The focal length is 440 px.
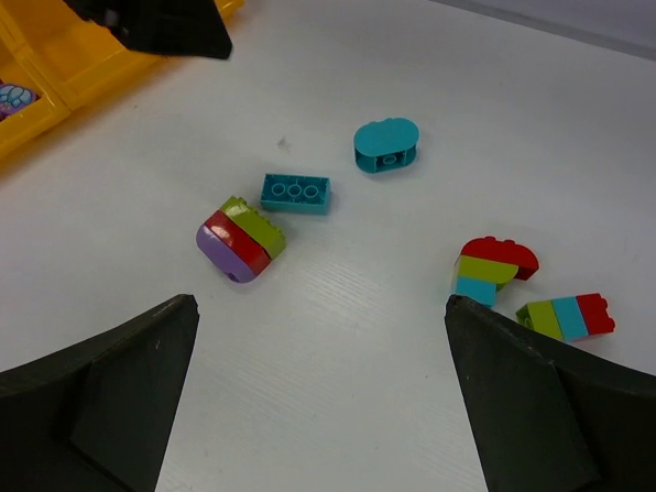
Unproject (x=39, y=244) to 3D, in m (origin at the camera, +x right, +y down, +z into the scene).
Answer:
(-0.302, -0.001, 0.442)

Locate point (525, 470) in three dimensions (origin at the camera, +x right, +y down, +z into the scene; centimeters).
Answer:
(4.2, 4.7, 9.1)

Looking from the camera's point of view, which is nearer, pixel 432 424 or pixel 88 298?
pixel 432 424

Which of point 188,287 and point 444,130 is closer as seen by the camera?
point 188,287

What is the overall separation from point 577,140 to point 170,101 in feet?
1.45

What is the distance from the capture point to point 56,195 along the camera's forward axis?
1.523 feet

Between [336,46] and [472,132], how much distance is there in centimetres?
19.2

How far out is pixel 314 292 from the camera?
1.299 feet

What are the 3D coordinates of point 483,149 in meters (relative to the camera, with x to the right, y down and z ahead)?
(0.156, -0.097, 0.436)

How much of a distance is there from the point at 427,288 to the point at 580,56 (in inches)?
12.45

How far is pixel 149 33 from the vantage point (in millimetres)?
250

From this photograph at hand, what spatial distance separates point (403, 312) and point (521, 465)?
0.29 metres

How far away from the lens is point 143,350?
0.11 meters

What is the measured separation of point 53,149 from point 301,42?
0.32 metres

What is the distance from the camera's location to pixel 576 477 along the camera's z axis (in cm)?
7.3

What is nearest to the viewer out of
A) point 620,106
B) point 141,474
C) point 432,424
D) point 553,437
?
point 553,437

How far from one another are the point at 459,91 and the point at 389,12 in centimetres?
14.5

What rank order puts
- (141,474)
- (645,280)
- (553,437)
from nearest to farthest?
1. (553,437)
2. (141,474)
3. (645,280)

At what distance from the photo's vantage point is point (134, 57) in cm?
48.3

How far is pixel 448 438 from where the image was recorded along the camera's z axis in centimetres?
34.0

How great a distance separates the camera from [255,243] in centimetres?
38.7

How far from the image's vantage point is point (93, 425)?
8.4 centimetres

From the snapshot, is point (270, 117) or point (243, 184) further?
point (270, 117)
